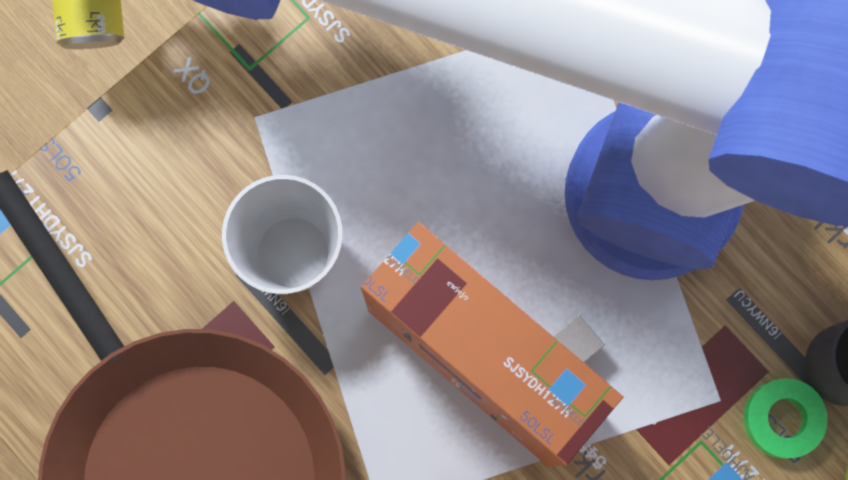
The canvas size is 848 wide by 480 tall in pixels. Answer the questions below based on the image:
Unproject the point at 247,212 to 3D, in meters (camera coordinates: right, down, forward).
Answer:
(-0.138, -0.022, 1.172)

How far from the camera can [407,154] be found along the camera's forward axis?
1.250 m

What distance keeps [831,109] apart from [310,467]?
57.0 cm

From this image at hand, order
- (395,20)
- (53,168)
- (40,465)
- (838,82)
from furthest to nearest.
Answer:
(53,168), (40,465), (395,20), (838,82)

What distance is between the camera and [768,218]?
4.075 ft

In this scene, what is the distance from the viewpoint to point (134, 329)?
122.7 cm

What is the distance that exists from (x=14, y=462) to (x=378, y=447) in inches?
29.92

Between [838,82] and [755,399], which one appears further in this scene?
[755,399]

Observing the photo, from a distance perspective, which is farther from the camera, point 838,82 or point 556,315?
point 556,315

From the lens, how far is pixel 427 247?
107.4 centimetres

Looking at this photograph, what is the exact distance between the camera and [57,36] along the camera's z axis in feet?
3.846

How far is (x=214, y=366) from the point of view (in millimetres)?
1217

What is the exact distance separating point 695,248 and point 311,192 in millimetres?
296

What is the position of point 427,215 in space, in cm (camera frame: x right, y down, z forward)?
(0.3, -2.0, 124.2)

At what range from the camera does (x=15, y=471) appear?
180.7 cm

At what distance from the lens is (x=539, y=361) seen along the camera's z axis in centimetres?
106.1

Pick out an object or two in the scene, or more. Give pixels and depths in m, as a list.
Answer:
- block [580,339]: 1.194 m

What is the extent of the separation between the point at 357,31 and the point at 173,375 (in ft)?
1.072
